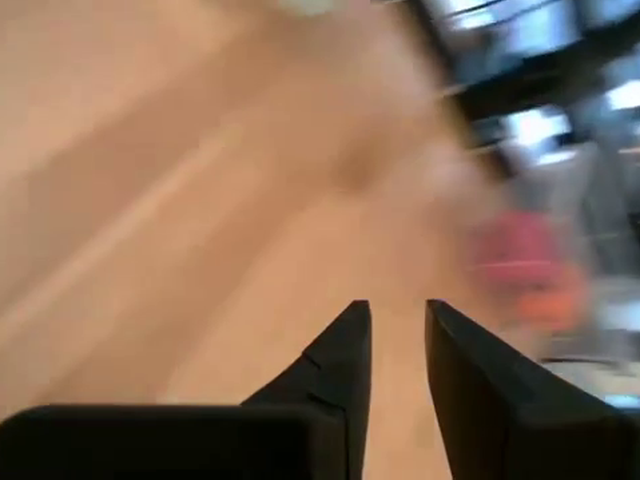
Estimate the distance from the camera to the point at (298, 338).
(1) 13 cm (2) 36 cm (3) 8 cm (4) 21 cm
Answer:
2
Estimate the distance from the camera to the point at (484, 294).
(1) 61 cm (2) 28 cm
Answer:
1
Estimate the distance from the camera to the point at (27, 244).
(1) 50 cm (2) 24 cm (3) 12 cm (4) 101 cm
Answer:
2
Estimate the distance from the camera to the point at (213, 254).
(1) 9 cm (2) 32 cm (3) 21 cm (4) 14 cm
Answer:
2
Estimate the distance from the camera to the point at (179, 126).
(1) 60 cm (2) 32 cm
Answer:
2
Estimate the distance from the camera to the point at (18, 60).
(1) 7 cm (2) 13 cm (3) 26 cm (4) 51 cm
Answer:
3
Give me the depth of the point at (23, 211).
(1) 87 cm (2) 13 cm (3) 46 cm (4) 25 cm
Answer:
4
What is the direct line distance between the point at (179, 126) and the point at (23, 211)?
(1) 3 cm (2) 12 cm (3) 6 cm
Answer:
2
